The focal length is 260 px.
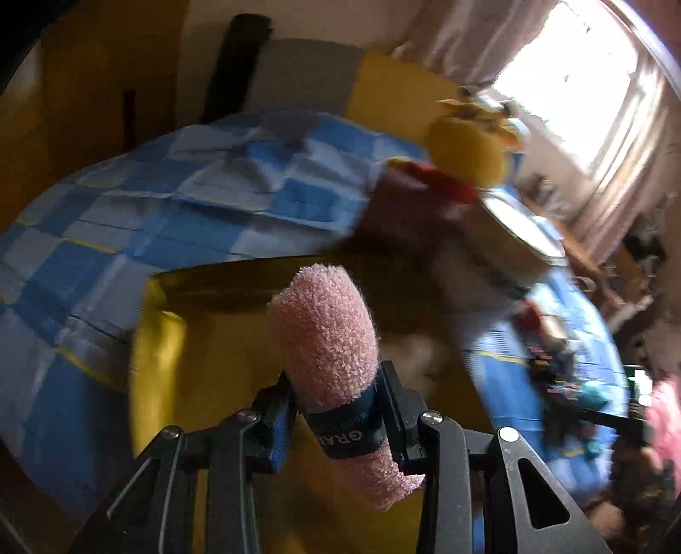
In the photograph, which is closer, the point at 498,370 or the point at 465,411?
the point at 465,411

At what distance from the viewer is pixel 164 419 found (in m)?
0.170

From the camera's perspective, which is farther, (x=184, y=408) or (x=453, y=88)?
(x=453, y=88)

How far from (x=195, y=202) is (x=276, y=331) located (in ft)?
1.163

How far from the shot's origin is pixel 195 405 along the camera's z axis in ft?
0.617

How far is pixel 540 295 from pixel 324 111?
860mm

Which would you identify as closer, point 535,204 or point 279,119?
point 279,119

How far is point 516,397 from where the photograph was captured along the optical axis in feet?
0.892

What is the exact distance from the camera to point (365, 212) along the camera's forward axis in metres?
0.286

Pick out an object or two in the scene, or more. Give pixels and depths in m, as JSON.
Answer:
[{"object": "rolled pink fuzzy sock", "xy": [324, 333], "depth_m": 0.091}, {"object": "yellow box", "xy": [158, 341], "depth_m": 0.204}]

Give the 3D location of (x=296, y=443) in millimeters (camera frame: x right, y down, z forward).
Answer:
(-34, 120, 190)

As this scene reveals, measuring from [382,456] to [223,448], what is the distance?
71mm

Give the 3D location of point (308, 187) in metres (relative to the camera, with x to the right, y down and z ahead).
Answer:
(-0.052, -0.199, 0.442)

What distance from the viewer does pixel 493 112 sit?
220 mm

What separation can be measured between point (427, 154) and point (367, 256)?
0.149m

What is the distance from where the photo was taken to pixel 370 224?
295mm

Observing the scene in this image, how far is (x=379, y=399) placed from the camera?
9.7 cm

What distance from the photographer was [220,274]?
0.236 m
